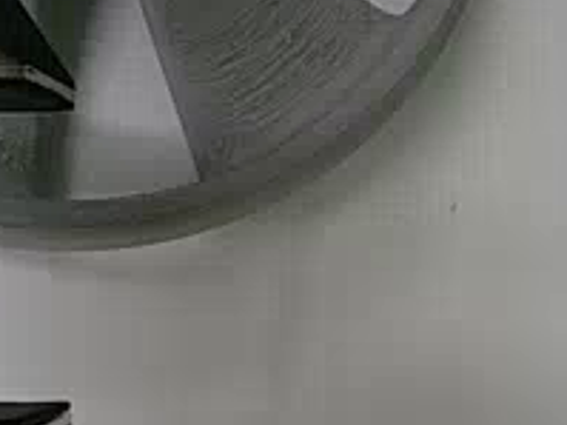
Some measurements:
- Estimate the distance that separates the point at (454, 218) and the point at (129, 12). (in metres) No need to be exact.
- approx 0.15m
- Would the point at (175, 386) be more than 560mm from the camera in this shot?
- no
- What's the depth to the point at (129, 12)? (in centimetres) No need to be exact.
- Somewhere near 24cm.
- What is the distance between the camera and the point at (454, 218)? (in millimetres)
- 248mm, roughly.
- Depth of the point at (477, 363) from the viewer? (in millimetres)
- Its depth is about 245mm.
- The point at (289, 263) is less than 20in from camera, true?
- yes
